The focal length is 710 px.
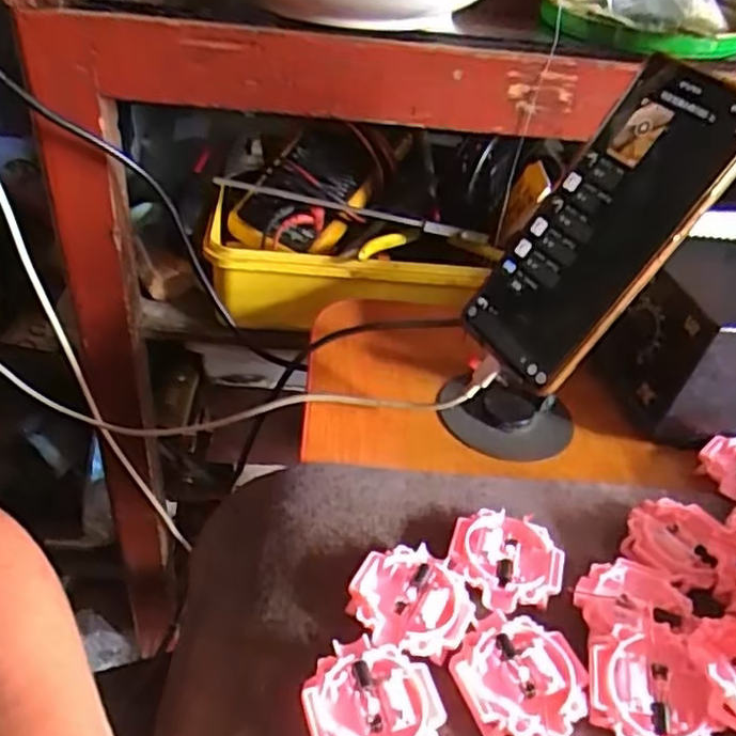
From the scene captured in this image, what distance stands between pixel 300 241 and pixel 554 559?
35.1cm

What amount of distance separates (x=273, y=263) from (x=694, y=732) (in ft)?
1.290

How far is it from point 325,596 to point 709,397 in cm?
25.2

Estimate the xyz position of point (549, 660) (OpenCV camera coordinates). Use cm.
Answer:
(7.6, 12.3, 29.7)

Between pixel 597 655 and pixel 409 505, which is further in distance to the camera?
pixel 409 505

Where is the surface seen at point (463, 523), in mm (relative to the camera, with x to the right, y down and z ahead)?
(47, 78, 350)

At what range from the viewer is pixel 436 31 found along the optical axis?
17.00 inches

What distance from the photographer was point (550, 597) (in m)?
0.329

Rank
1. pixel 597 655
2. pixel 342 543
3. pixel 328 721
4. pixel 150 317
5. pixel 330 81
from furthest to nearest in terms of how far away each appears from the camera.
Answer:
pixel 150 317 → pixel 330 81 → pixel 342 543 → pixel 597 655 → pixel 328 721

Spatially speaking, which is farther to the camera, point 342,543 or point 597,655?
point 342,543

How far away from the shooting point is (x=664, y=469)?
42.8 cm

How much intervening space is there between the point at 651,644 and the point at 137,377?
430mm

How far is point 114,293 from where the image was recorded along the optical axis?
0.528 meters

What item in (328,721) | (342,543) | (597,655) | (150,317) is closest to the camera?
(328,721)

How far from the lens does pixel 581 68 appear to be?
0.447 meters

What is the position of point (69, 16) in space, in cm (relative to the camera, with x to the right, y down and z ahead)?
(-17.5, -20.5, 41.2)

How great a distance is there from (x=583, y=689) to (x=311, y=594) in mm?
122

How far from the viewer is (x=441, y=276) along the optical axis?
55.8cm

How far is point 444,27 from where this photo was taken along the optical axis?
438 millimetres

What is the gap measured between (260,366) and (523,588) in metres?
0.529

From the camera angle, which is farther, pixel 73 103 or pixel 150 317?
pixel 150 317

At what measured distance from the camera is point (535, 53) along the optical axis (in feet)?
1.436

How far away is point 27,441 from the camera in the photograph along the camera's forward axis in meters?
0.907
